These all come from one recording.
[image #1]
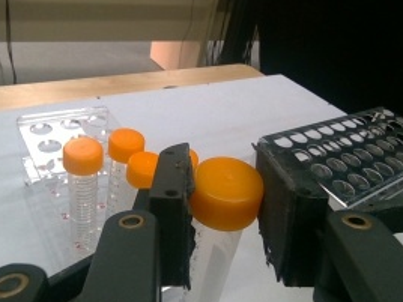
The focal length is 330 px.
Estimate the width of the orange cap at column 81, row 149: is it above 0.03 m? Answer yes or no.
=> No
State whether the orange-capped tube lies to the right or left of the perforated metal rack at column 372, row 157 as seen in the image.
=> left
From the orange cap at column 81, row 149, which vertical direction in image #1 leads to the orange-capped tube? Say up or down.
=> down
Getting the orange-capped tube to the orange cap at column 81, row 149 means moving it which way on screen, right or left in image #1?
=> left
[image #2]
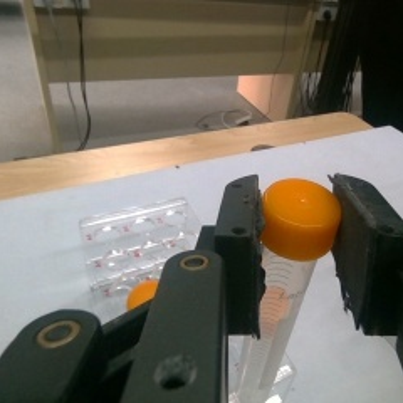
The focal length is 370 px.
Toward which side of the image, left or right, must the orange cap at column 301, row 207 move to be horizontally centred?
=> left
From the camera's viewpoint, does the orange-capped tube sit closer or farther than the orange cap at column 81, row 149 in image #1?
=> closer
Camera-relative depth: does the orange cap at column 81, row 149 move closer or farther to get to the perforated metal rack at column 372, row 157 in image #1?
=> farther
